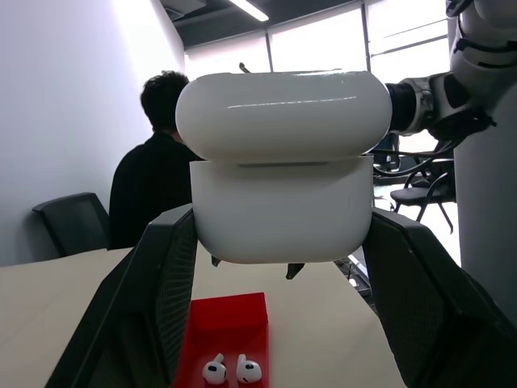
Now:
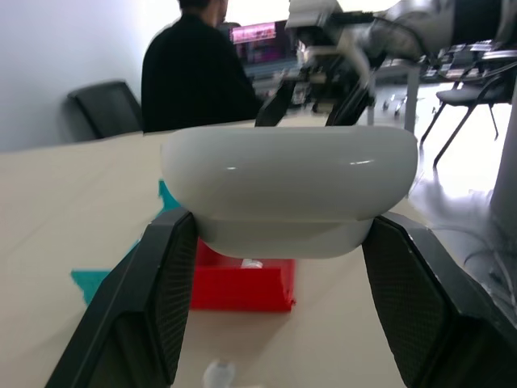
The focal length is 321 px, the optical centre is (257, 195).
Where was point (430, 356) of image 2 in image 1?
on the gripper
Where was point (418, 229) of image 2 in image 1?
on the gripper
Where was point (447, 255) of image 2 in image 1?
on the gripper
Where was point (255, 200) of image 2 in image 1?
moved
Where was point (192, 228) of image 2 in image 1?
on the gripper
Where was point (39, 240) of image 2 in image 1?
out of view
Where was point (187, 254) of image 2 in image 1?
on the gripper
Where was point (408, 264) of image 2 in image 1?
on the gripper
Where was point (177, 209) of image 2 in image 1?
on the gripper
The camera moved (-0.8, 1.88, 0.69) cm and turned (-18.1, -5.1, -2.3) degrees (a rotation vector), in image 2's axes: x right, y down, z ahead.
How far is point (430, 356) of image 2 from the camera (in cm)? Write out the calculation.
Match in image 1: it moves with the camera, so can't triangulate
Depth by eye ≈ 6.3 cm
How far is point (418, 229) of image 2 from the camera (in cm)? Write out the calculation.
Match in image 1: it moves with the camera, so can't triangulate
Depth by eye ≈ 7.9 cm
